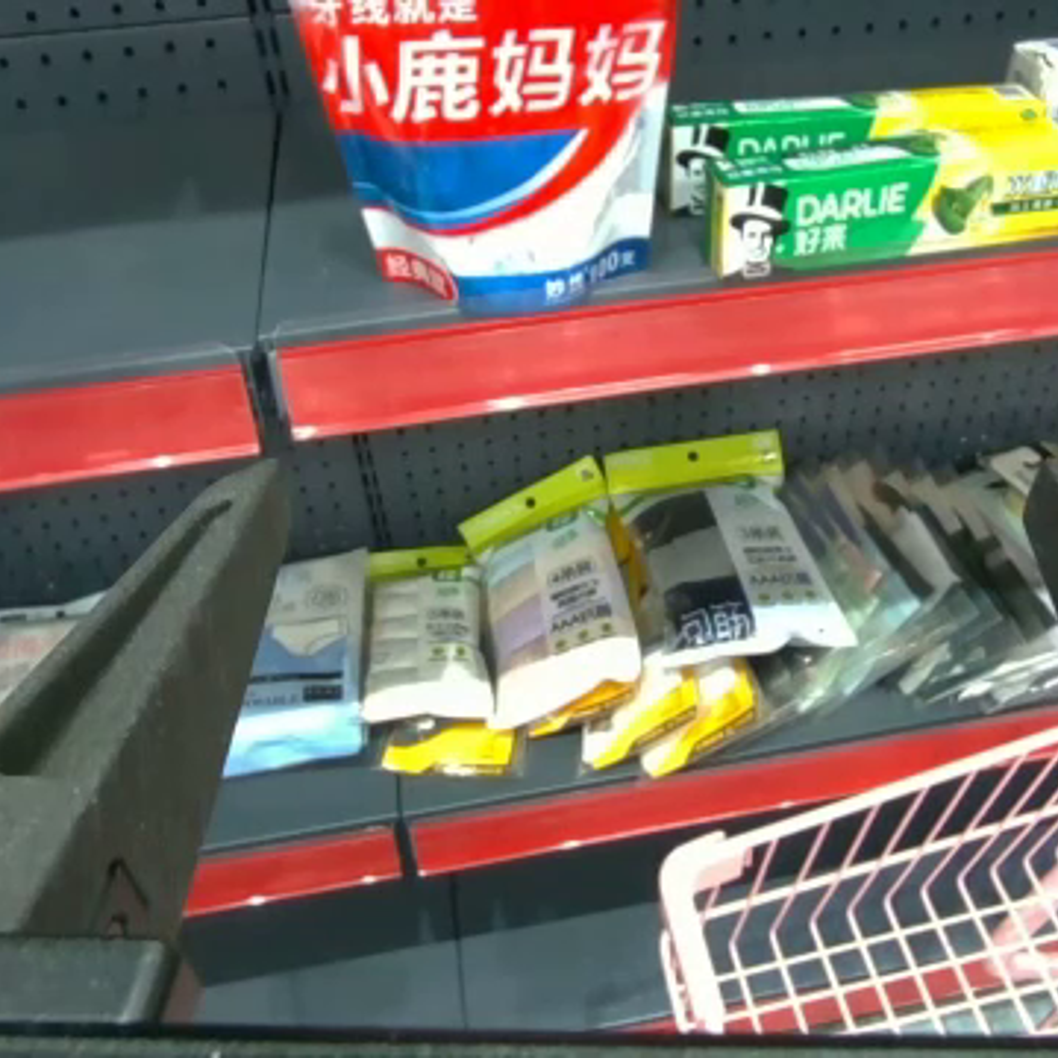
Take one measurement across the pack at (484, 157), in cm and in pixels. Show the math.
Real size: about 13.1 cm
Edge pixels: (342, 157), (659, 157)
Apparent size = 659 - 342 = 317 px
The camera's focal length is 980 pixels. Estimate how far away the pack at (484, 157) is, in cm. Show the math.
Distance from the camera = focal length * real size / apparent size = 980 * 13.1 / 317 = 40.5 cm
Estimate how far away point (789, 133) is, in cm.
46.6
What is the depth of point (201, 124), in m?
0.622
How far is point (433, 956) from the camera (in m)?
1.045
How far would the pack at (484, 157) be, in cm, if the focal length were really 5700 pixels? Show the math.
Distance from the camera = focal length * real size / apparent size = 5700 * 13.1 / 317 = 235.6 cm
